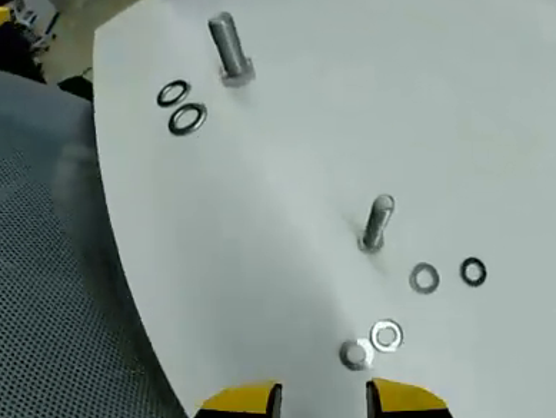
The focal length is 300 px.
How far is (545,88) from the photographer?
213 millimetres

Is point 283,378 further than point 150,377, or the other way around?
point 150,377

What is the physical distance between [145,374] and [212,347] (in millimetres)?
67

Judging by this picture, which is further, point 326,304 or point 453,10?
point 453,10

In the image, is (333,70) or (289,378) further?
(333,70)

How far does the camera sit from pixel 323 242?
188 millimetres

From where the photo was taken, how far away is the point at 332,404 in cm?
14.8

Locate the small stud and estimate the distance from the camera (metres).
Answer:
[375,225], 0.144 metres

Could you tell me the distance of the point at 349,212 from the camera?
7.61 inches

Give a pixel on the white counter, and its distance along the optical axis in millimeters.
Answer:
(518, 108), 207 millimeters

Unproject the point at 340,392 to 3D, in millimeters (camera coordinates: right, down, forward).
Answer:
(35, 107, 150)

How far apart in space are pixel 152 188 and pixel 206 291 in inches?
3.89

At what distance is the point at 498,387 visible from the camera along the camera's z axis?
5.09 inches

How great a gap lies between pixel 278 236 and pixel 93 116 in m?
0.283

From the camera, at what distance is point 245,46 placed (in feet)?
0.932

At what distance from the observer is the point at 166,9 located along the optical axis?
0.375 meters

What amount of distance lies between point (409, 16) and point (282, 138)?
23.0cm

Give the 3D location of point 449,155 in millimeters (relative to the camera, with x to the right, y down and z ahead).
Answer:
(126, -44, 198)

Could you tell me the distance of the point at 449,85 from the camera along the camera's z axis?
22.5 cm
